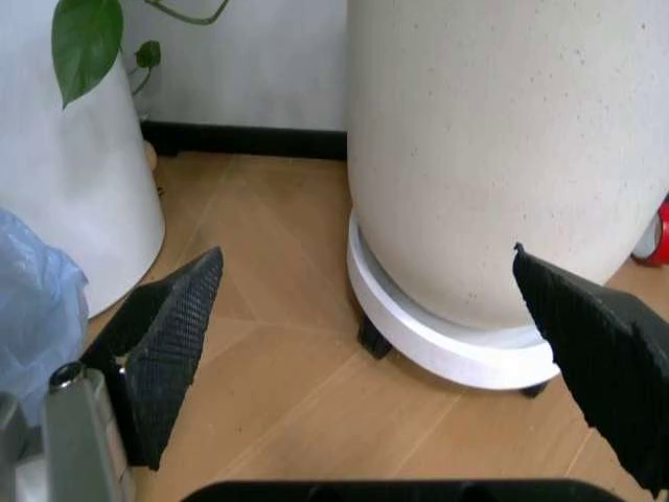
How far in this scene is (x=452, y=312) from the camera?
409mm

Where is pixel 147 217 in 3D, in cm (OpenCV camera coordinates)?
(-35.9, -5.4, 65.9)

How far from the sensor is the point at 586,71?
0.244m

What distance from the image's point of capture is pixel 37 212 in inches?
18.83

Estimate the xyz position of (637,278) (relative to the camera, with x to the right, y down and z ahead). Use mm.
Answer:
(589, 36, 644)

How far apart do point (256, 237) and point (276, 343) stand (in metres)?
0.217

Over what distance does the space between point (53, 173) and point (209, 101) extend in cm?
46.8

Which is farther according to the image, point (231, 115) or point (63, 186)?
point (231, 115)

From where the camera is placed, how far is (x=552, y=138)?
0.271 meters

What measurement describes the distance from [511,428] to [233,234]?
571mm

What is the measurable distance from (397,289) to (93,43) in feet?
1.337

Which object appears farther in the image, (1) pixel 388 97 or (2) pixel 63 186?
(2) pixel 63 186

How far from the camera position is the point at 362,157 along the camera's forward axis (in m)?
0.409

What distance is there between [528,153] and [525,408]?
1.113 feet

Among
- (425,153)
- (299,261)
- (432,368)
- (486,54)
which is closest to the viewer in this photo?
(486,54)

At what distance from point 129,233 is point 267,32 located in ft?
1.489

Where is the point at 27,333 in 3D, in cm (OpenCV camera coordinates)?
(-22.6, 4.4, 24.9)

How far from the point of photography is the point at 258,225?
2.440ft

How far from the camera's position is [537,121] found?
26.7 cm

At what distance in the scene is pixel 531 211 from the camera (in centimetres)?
30.6

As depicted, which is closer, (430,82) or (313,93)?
(430,82)

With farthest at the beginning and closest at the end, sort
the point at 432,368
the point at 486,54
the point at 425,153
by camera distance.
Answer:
1. the point at 432,368
2. the point at 425,153
3. the point at 486,54

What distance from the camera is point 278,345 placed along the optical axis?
22.13 inches
